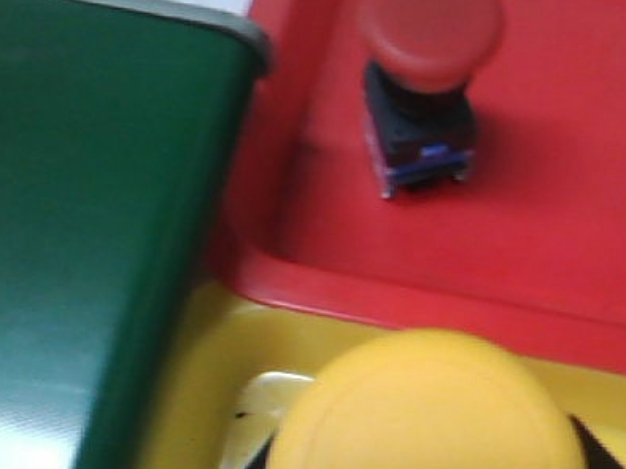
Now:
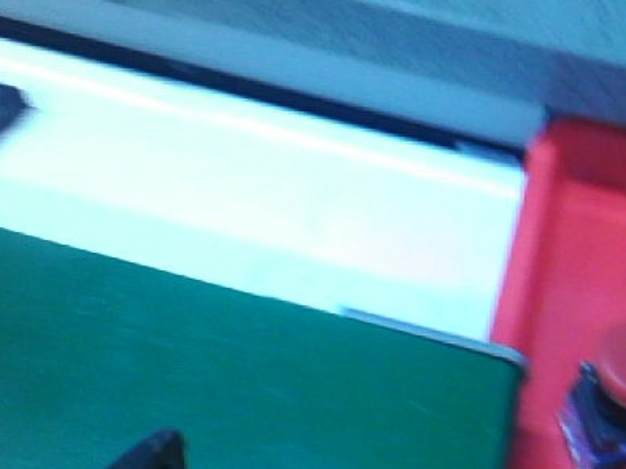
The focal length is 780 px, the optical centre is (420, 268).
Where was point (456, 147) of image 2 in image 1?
out of view
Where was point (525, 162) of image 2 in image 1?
out of view
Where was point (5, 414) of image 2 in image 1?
out of view
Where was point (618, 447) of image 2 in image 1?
[420, 151]
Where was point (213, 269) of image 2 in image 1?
out of view
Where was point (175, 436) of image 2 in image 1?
on the gripper
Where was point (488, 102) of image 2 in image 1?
out of view
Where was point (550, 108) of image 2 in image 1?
out of view
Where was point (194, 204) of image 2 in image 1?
out of view
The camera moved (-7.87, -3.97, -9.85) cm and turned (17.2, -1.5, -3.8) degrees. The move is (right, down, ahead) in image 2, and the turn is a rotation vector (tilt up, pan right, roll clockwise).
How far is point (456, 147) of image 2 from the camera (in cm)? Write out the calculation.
In image 1: out of view, so can't triangulate
Estimated depth ≈ 48.7 cm
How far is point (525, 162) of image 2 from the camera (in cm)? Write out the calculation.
In image 1: out of view, so can't triangulate
Estimated depth ≈ 48.2 cm
